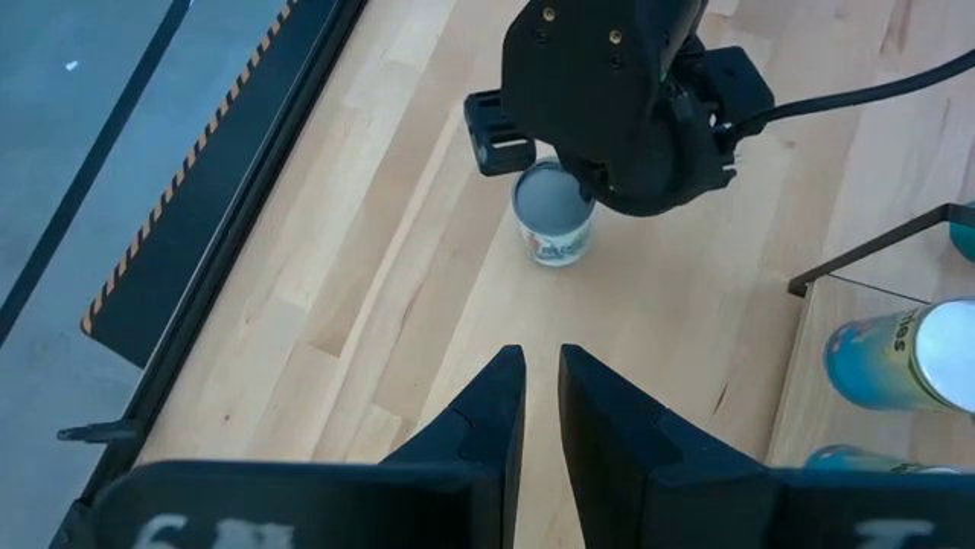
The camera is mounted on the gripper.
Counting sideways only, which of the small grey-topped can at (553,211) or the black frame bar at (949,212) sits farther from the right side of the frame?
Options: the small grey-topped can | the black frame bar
the small grey-topped can

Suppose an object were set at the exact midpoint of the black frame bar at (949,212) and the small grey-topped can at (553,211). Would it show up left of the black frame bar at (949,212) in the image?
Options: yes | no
yes

